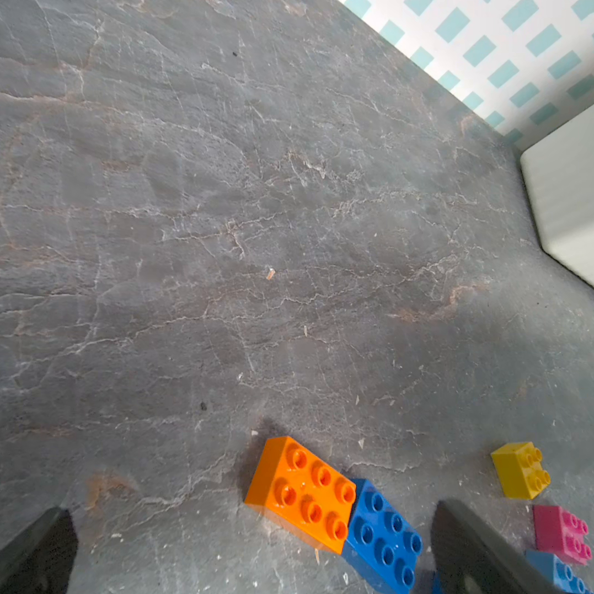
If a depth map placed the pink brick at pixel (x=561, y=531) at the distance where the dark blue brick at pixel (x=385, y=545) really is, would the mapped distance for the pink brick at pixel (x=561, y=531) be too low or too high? too low
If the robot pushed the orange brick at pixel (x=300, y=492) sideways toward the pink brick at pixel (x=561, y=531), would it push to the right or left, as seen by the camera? right
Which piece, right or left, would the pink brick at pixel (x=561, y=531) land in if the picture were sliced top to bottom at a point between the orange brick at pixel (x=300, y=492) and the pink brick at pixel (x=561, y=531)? right
